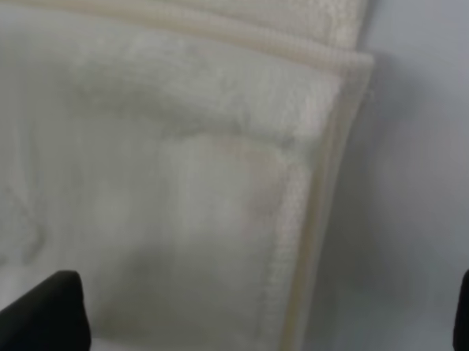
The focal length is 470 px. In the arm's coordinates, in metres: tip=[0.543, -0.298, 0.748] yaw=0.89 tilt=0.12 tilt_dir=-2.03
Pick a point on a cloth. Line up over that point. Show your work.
Cloth: at (318, 7)
Going straight down, the gripper lands at: (272, 270)
Offset right in the picture ~ 0.010 m
Offset up in the picture ~ 0.064 m
Picture right, in the arm's axes = (cos(yaw), sin(yaw)) = (cos(0.89), sin(0.89)) = (0.629, 0.777)
Picture up, in the arm's axes = (-sin(yaw), cos(yaw)) = (-0.777, 0.629)
Move = offset right * picture right + offset up * picture up = 0.010 * (0.629, 0.777) + 0.064 * (-0.777, 0.629) = (-0.043, 0.048) m
Goal = tip + move = (0.543, -0.298) + (-0.043, 0.048) = (0.500, -0.250) m
Distance to move = sqrt((-0.043)**2 + 0.048**2) = 0.064 m
Lined up before the move (within 0.02 m)? 0.064 >= 0.02, so no
